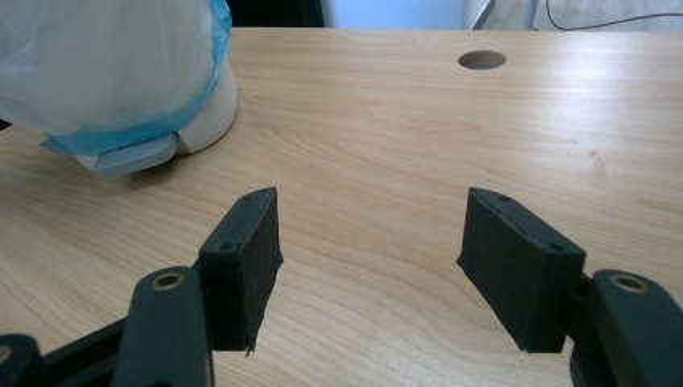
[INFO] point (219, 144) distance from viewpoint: 14 inches.
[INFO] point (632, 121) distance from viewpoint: 11 inches.
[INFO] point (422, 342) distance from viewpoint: 7 inches.
